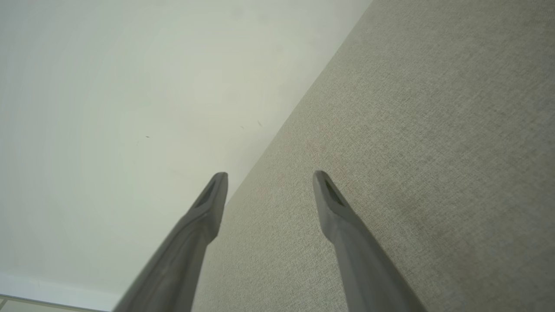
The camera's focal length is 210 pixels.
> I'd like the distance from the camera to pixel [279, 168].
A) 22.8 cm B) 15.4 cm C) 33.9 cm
C)
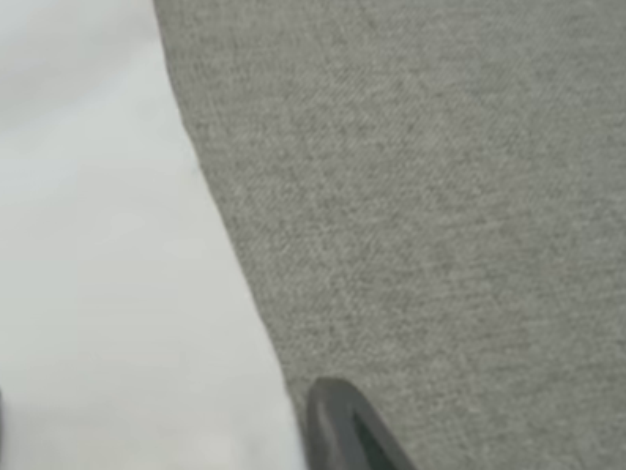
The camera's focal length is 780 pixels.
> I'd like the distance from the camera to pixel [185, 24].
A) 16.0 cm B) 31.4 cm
A)
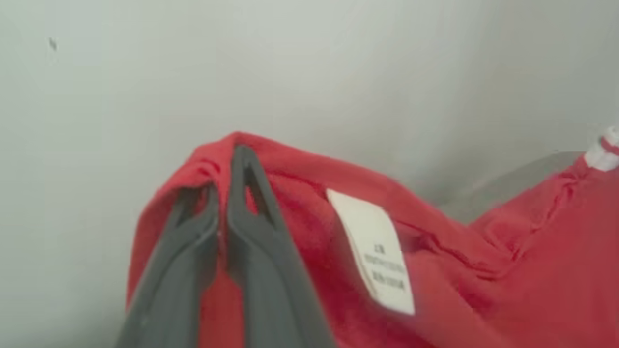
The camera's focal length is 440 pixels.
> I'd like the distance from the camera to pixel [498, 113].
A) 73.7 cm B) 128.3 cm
A)
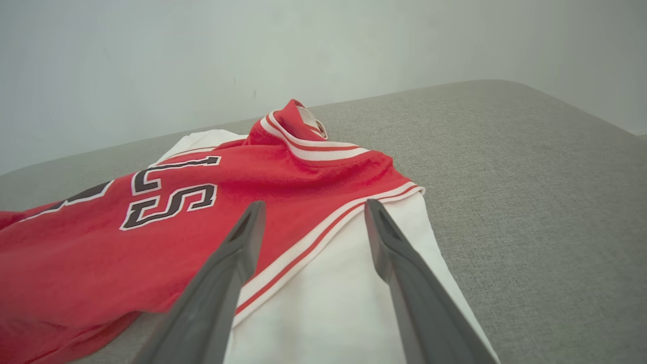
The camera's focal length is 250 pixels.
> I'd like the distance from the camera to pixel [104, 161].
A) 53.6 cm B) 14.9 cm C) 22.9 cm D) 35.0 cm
D)
